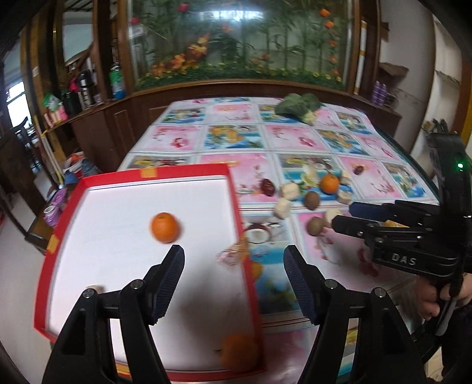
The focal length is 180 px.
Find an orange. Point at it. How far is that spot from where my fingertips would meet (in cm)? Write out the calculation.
Where the fingertips would meet: at (233, 247), depth: about 13.1 cm
Orange: at (164, 227), depth: about 18.0 cm
Forward = object depth - fingertip depth = 18.0 - 13.1 = 4.9 cm
Right of the fingertips: about -7.3 cm
Down from the fingertips: about -0.5 cm
Total distance = sqrt(forward^2 + right^2 + down^2) = sqrt(4.9^2 + (-7.3)^2 + (-0.5)^2) = 8.8 cm
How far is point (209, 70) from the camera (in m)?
1.085
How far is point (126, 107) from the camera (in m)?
1.106
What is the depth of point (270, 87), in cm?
112.2
